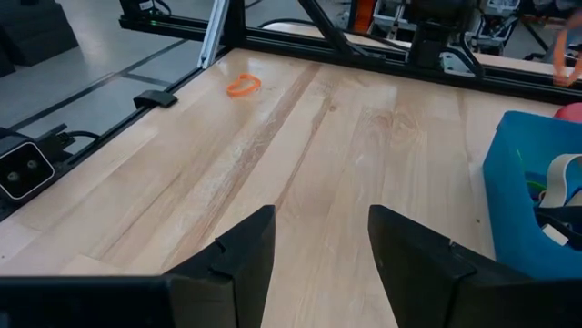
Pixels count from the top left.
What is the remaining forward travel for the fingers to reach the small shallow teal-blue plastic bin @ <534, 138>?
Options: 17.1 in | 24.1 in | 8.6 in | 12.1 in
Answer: 8.6 in
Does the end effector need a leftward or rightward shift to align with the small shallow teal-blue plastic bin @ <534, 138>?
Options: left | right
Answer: right
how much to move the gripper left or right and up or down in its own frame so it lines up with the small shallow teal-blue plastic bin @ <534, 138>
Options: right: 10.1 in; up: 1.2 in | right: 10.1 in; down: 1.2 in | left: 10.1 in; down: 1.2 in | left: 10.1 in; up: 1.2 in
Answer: right: 10.1 in; down: 1.2 in
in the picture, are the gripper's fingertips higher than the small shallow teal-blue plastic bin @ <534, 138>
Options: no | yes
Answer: no
